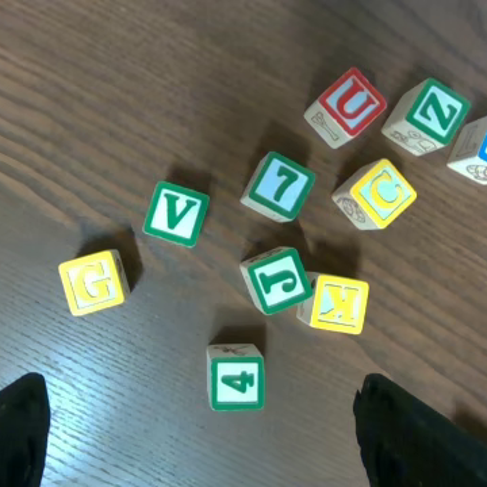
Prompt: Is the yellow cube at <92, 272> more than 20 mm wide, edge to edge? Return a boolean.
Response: True

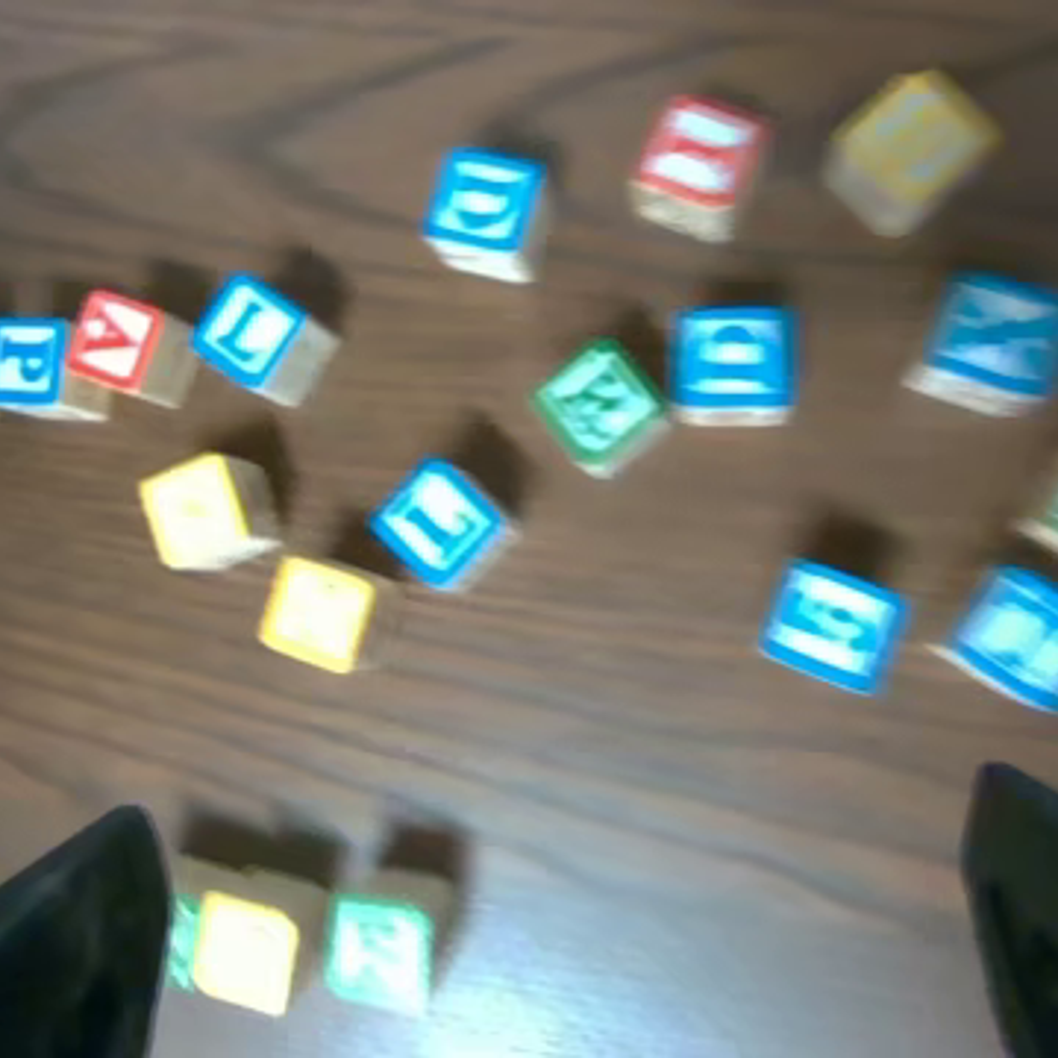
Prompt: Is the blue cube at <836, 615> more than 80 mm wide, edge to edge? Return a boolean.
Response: False

